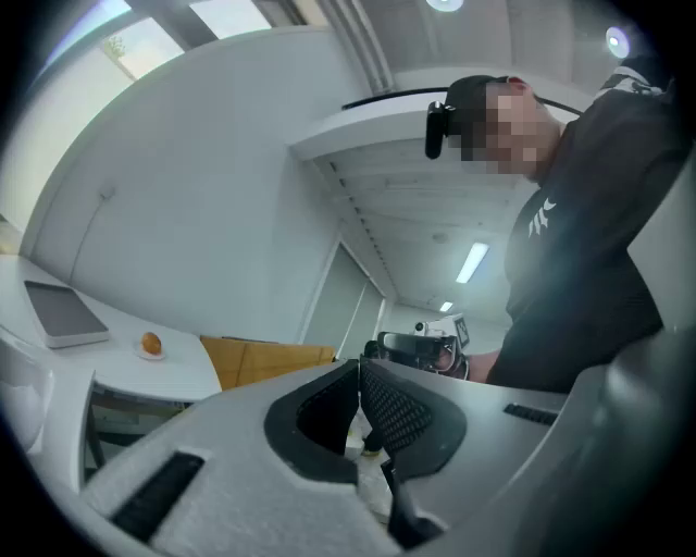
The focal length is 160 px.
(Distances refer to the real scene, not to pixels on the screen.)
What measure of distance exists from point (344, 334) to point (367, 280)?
109.6 cm

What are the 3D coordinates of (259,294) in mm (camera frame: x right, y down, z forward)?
(-711, 131, 1197)

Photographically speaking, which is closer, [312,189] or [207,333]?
[207,333]

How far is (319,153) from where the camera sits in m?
1.092

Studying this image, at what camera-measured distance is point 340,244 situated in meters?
2.166

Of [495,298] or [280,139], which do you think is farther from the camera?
[495,298]

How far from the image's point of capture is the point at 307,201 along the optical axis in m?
1.461

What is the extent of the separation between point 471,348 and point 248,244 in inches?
182.87

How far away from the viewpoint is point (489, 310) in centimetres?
283.7

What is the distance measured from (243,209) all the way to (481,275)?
9.693 feet

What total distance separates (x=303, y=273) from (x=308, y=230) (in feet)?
1.404

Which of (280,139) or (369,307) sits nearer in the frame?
(280,139)

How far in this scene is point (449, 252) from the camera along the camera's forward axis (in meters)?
2.027

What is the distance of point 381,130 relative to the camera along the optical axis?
0.800 meters

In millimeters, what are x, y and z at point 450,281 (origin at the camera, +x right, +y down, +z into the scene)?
(1726, 60, 2545)

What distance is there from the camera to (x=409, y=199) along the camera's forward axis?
1545 millimetres

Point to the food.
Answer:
(152,345)

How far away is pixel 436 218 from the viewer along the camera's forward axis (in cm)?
163.5
